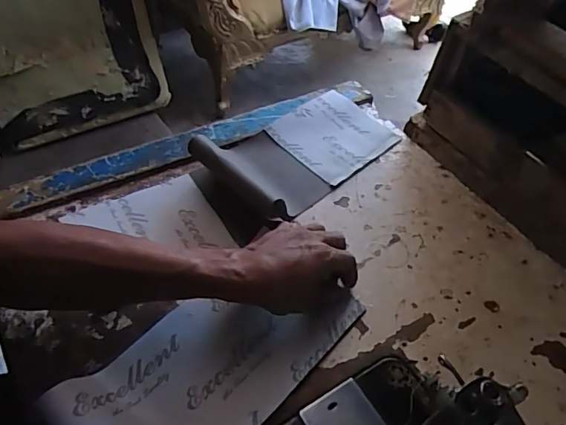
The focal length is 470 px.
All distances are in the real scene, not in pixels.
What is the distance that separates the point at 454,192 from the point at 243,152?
294mm

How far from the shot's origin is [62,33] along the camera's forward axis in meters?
1.434

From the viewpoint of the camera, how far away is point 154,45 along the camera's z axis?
164.0 centimetres

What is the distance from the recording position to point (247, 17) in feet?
5.360

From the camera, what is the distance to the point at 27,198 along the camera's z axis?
21.83 inches

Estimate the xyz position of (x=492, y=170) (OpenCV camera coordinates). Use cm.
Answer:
(31.2, -6.3, 70.0)

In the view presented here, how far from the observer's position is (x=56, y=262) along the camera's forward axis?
406 mm

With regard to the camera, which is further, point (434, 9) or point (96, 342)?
point (434, 9)

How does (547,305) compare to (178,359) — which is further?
(547,305)

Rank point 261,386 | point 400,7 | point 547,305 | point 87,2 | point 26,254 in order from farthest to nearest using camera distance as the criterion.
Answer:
point 400,7
point 87,2
point 547,305
point 261,386
point 26,254

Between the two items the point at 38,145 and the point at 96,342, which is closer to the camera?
the point at 96,342

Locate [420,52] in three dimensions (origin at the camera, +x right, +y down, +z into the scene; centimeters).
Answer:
(68.9, -80.1, 235.0)

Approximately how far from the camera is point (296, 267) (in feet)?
1.436

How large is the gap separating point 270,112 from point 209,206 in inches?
7.75

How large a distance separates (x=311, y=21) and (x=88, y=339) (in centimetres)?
157.0

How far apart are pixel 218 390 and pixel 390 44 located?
2.306m

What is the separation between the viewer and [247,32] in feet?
5.442

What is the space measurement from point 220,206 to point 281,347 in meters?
0.199

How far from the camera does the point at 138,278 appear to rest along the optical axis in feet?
1.377

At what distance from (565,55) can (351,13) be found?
145.0cm

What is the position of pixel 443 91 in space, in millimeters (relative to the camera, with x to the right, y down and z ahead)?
(256, -193, 748)

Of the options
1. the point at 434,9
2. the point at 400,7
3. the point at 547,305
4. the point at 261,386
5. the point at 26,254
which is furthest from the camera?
the point at 434,9

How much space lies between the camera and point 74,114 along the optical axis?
155.2 cm
